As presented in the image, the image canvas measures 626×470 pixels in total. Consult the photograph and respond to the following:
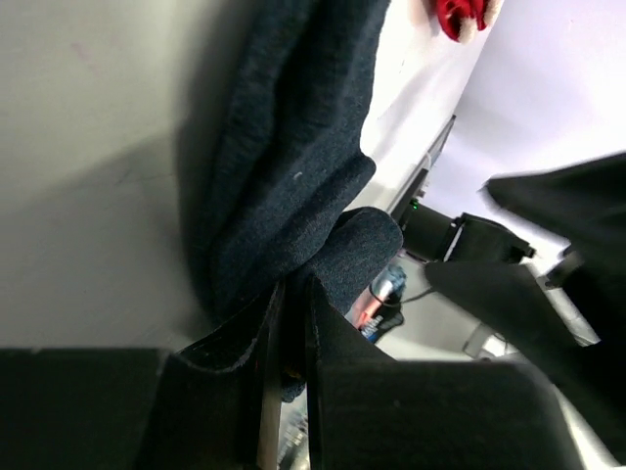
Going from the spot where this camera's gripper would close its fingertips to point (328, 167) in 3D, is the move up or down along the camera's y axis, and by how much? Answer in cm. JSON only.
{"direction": "up", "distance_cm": 4.0}

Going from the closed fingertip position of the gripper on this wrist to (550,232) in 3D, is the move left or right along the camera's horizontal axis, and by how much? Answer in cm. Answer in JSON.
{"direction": "right", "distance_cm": 9.5}

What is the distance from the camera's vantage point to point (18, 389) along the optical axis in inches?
1.24

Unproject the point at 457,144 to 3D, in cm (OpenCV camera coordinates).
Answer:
(26.8, -17.1, 70.1)

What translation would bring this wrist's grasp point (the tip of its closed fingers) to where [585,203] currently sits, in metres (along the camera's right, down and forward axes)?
(0.117, -0.032, 0.004)

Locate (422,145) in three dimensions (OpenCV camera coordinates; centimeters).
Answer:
(12.5, -10.4, 43.3)

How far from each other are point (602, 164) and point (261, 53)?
15.5cm

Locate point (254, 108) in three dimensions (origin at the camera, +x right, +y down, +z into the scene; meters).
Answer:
(-0.012, -0.028, 0.082)

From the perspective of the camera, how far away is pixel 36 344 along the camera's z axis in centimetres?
6.3

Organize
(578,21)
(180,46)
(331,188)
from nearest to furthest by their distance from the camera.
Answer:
(180,46), (331,188), (578,21)

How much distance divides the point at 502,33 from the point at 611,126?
21.7 centimetres

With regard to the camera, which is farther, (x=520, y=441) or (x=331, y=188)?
(x=331, y=188)

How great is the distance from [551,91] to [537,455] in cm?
70.0

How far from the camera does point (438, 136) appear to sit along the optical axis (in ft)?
1.92

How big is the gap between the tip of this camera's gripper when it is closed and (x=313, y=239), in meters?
0.03

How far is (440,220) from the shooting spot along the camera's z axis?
474 millimetres

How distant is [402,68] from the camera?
0.19m

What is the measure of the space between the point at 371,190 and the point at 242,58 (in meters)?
0.21

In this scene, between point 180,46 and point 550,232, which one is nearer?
point 180,46

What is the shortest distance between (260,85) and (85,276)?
0.165ft

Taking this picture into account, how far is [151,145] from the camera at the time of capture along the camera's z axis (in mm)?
65

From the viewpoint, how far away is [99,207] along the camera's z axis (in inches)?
2.42

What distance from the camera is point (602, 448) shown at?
175 millimetres

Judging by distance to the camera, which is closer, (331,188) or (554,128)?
(331,188)

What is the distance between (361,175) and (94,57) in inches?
4.01

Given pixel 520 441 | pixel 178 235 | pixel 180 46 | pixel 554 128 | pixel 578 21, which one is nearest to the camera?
pixel 520 441

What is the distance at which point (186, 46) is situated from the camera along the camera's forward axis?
6.2 cm
